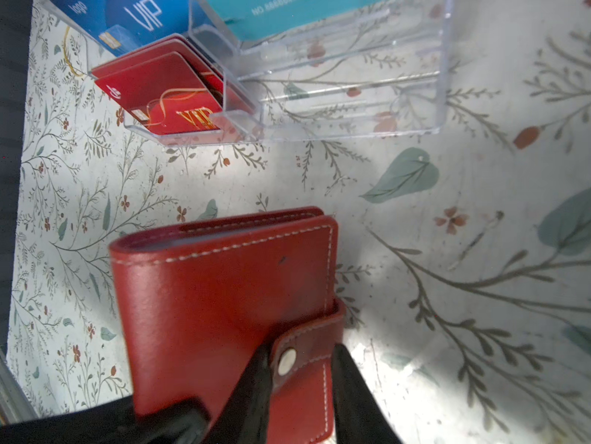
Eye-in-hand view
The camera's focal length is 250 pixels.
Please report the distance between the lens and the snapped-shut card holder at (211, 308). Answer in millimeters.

Depth: 81 mm.

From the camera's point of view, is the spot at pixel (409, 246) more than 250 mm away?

no

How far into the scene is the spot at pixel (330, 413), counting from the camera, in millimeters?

It's roughly 118 mm from the lens.

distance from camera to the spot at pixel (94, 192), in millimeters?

That's 268 mm.

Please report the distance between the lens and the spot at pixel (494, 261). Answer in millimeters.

It's 95 mm away.

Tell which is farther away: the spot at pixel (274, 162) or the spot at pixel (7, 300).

The spot at pixel (7, 300) is deeper.

